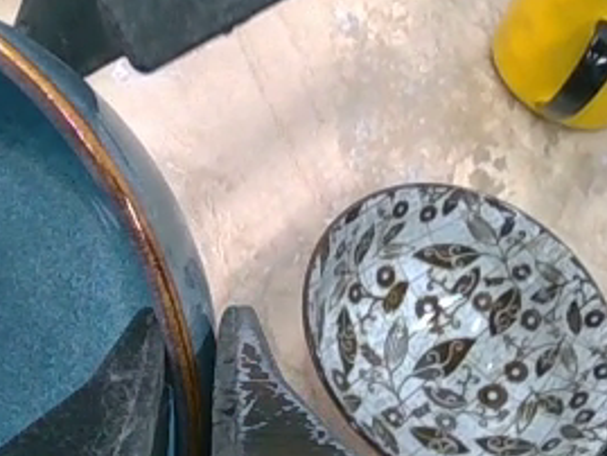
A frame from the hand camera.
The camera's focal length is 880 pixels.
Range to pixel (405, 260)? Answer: 0.355 meters
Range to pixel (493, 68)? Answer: 0.463 meters
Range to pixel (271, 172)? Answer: 0.388 meters
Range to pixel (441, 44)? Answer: 0.461 meters
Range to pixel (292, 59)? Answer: 0.426 meters
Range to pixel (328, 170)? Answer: 0.398 meters
